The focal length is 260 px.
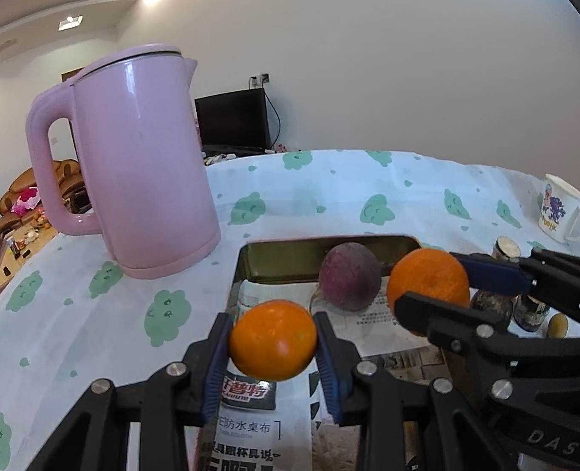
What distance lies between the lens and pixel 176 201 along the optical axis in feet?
0.764

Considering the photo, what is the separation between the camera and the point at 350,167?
0.374 metres

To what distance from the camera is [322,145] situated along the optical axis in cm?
158.4

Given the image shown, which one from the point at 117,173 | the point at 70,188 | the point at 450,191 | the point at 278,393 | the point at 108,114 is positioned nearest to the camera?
the point at 278,393

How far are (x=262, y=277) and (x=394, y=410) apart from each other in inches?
7.13

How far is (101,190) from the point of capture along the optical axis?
0.197m

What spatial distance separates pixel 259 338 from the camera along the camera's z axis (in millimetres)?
90

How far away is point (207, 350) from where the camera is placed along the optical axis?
83 mm

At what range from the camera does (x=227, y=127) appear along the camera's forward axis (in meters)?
1.828

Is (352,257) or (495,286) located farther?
(352,257)

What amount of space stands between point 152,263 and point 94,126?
0.149 metres

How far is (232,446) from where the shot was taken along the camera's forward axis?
0.338 ft

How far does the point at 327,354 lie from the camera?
0.085 meters

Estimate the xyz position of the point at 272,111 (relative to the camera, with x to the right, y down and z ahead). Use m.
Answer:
(-0.110, -0.875, 1.672)

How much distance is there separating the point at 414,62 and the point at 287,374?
1.474m

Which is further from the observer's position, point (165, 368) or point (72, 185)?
point (72, 185)

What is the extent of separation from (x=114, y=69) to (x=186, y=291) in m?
0.216

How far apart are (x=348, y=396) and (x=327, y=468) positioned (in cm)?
7.9

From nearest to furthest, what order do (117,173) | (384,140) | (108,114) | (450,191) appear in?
(108,114)
(117,173)
(450,191)
(384,140)

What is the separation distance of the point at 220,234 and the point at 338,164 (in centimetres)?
20.1

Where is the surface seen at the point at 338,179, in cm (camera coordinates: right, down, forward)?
(7.0, -8.2, 36.7)

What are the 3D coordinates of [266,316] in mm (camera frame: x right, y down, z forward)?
(-9, 31, 95)

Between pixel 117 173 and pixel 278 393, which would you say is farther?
pixel 117 173
